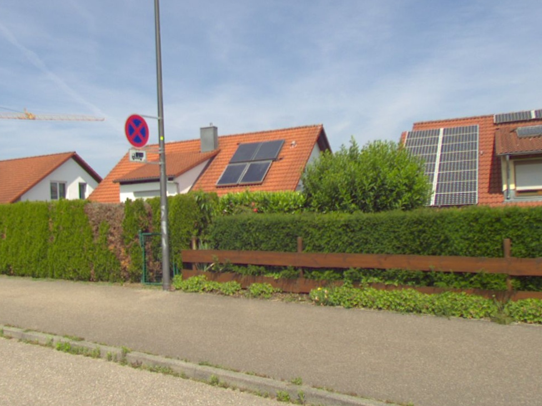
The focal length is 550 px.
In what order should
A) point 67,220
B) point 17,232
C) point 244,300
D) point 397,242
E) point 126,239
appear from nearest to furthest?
point 397,242
point 244,300
point 126,239
point 67,220
point 17,232

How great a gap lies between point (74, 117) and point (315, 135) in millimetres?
53417

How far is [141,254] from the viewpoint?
1082cm

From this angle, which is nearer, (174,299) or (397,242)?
(397,242)

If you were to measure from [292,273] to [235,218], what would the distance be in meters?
1.51

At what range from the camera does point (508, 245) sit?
7.28 meters

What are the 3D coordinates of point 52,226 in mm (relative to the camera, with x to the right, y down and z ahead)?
(-5078, 517, 12336)

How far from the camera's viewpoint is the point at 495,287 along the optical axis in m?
7.33

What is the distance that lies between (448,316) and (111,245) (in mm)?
6734

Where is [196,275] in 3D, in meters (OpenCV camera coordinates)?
(-1.35, 1.26, 9.87)

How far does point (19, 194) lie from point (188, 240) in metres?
25.4

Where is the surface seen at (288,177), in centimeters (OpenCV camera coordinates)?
(74, -115, 2584)

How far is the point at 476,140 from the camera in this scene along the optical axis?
24.6 m

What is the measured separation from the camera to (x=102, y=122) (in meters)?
75.3

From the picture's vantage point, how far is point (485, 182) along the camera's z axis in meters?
21.9

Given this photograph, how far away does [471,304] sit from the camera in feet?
23.7

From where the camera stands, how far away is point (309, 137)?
28.6m

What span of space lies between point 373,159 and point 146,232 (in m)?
4.61

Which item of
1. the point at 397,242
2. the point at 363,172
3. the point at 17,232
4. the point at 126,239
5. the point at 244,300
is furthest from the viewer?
the point at 17,232

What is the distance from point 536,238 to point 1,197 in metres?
31.5

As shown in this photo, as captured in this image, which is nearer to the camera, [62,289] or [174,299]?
[174,299]

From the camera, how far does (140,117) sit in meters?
9.73

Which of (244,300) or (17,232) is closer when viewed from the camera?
(244,300)
